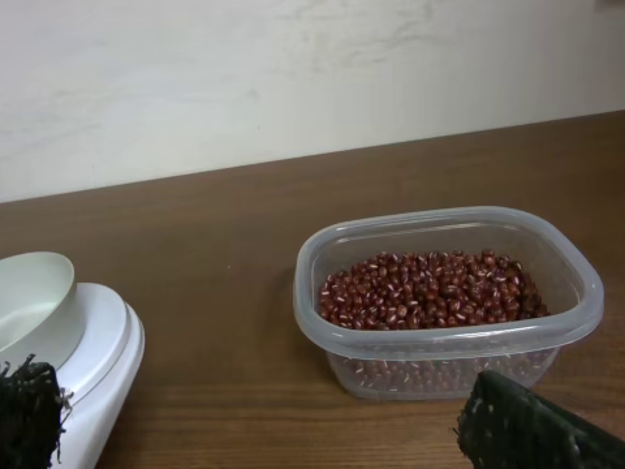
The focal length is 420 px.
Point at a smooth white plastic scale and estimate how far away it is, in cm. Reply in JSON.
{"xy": [97, 373], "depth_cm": 27.7}
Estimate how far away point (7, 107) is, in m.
0.599
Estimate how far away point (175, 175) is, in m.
0.639
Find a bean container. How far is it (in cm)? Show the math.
Pixel: (406, 365)
Edges: (296, 319), (602, 287)
Size in the image = sqrt((602 - 296)^2 + (319 - 287)^2) = 308 px
Physical size: about 15.6 cm
Depth = focal length * physical size / size in the image = 420 * 15.6 / 308 = 21.3 cm
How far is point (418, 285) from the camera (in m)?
0.268
